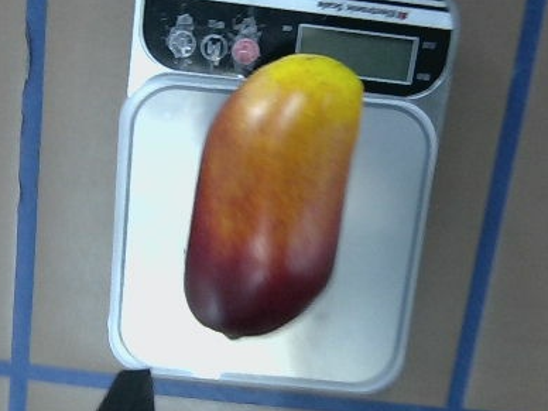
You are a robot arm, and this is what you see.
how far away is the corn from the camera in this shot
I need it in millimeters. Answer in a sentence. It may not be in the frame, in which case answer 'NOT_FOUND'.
NOT_FOUND
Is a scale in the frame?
Yes.
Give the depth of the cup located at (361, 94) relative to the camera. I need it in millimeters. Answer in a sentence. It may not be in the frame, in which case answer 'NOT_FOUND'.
NOT_FOUND
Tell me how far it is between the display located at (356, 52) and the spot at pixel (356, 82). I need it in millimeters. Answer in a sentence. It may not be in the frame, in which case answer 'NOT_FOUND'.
They're about 37 millimeters apart.
